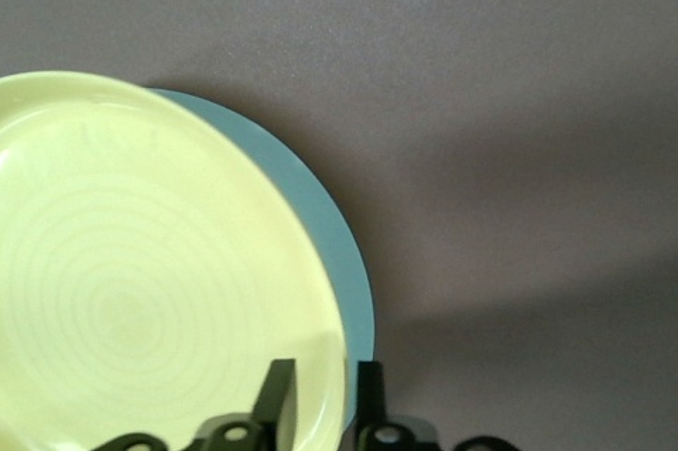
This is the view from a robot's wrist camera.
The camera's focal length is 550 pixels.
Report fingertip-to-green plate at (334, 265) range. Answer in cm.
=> 4.9 cm.
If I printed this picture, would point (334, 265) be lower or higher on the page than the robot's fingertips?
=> Higher.
